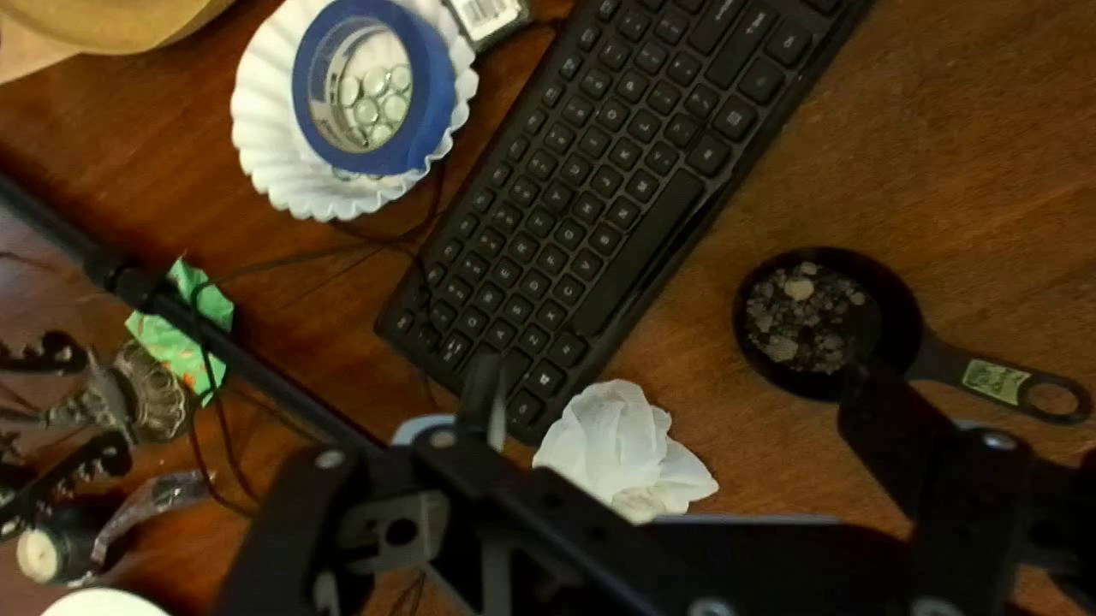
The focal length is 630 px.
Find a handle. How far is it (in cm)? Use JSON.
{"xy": [1003, 382], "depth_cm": 30.4}
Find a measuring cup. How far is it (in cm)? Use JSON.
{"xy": [884, 332], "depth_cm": 34.1}
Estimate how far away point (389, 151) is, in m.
0.38
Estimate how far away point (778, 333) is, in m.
0.35
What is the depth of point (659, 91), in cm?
35.1
